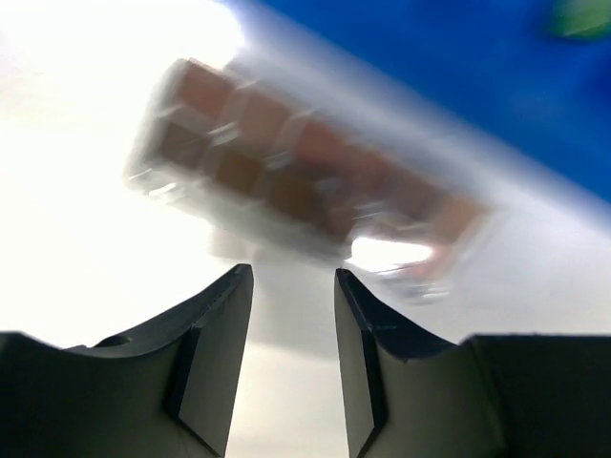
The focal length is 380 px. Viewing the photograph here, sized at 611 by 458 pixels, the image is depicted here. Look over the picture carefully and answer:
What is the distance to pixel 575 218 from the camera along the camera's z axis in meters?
0.153

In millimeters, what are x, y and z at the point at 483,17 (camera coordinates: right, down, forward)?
(56, -68, 117)

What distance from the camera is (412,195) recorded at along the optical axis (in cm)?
14.4

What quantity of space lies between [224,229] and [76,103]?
0.218ft

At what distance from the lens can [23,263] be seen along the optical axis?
153mm

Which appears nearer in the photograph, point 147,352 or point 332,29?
point 147,352

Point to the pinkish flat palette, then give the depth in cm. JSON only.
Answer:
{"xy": [305, 181], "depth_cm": 14.0}

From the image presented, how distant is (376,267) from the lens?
15.9cm

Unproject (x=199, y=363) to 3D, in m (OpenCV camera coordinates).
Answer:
(-0.024, 0.029, 0.083)

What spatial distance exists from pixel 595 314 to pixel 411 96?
0.467ft

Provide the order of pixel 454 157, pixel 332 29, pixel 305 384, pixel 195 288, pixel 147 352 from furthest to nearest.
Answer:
pixel 305 384
pixel 195 288
pixel 454 157
pixel 332 29
pixel 147 352

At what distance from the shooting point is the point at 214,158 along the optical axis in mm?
134

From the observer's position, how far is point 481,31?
0.119 meters

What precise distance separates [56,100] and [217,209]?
64mm

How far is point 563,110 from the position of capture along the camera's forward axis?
0.432 feet

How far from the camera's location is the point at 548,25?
119 millimetres

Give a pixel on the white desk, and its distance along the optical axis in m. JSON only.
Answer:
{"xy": [76, 191], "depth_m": 0.140}

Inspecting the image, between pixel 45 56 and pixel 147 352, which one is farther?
pixel 45 56

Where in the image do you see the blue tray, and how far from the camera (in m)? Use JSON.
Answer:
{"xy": [410, 48], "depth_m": 0.121}

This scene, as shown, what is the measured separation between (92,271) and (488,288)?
0.566 ft
